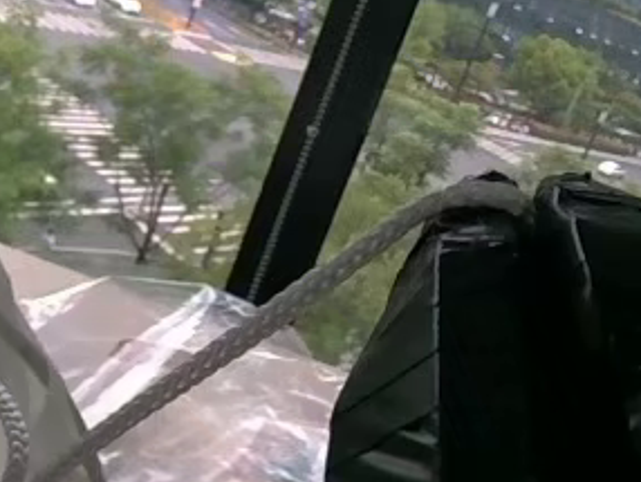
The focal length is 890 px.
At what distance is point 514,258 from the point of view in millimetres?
81

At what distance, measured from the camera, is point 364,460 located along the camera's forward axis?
6.4cm

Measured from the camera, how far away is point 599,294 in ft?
0.222

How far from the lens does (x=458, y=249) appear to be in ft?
0.261
